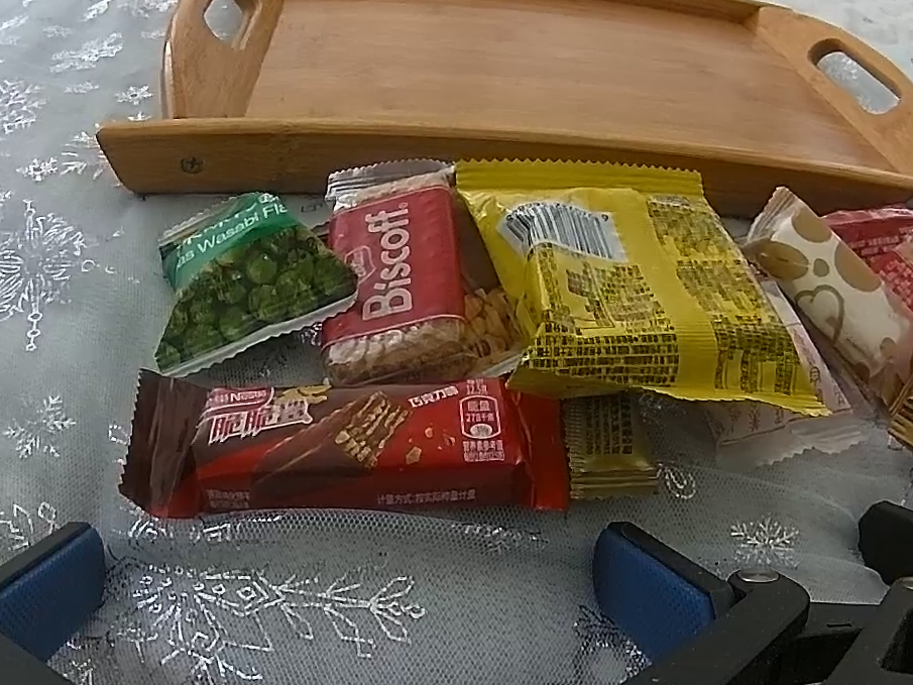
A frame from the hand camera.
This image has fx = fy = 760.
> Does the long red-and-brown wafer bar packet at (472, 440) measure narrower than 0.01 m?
no
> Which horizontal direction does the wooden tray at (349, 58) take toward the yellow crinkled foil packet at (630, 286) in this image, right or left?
right
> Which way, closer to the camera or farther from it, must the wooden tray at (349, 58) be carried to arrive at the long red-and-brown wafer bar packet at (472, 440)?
closer
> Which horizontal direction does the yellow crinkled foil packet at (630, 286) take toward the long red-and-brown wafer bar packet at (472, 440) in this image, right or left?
left
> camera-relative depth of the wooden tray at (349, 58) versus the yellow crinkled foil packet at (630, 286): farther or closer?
farther
